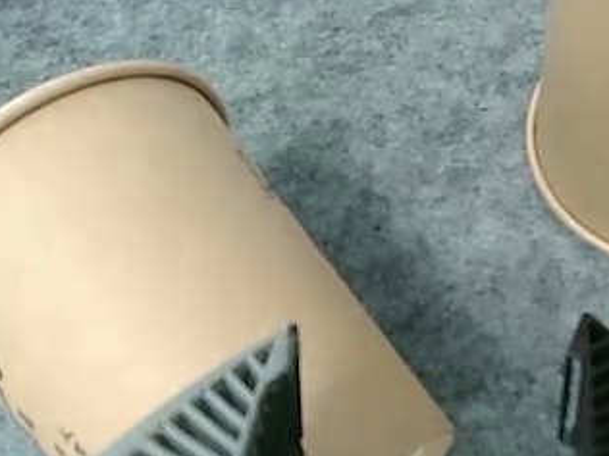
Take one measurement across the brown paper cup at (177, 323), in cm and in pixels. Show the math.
Real size ≈ 6.3 cm
Edges: (46, 455), (288, 213)
Apparent size = √((288 − 46)² + (455 − 213)²) = 342 px
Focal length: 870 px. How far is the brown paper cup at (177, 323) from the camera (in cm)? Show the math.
Depth = focal length × real size ÷ apparent size = 870 × 6.3 ÷ 342 = 16.0 cm
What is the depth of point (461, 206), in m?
0.222
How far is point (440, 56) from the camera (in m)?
0.243
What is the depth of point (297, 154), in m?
0.237
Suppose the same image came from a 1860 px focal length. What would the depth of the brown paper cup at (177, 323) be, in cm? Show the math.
Depth = focal length × real size ÷ apparent size = 1860 × 6.3 ÷ 342 = 34.3 cm
